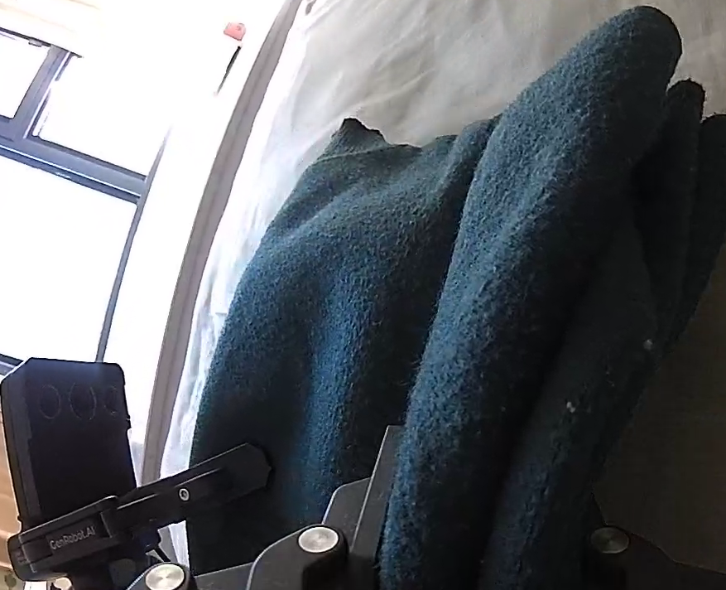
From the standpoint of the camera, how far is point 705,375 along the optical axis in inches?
4.90

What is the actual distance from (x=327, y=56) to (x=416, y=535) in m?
0.588

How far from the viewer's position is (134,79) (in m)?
2.433

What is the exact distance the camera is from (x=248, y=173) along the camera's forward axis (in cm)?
73.0

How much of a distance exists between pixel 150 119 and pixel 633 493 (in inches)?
112.46

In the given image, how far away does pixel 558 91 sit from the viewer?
0.327ft

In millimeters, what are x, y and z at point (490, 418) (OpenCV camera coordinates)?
(20, 19, 78)

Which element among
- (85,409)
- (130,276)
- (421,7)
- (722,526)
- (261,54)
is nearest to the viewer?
(722,526)

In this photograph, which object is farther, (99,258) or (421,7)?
(99,258)

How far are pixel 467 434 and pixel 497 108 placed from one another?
21.1 cm

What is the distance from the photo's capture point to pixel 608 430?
7.4 centimetres

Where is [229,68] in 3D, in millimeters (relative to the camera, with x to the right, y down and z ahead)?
(-746, -1183, 2511)

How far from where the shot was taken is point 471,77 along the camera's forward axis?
27.9 cm

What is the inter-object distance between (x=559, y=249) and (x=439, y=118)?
0.760 feet

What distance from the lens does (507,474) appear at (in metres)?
0.076

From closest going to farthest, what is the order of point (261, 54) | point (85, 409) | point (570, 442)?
point (570, 442), point (85, 409), point (261, 54)

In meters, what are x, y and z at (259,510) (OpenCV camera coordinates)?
(-0.041, 0.078, 0.177)

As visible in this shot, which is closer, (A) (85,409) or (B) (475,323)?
(B) (475,323)

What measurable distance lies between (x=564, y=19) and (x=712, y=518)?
0.760 feet

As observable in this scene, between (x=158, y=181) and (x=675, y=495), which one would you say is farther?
(x=158, y=181)

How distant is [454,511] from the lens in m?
0.075

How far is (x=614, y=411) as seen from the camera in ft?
0.241

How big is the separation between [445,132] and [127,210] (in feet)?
8.480
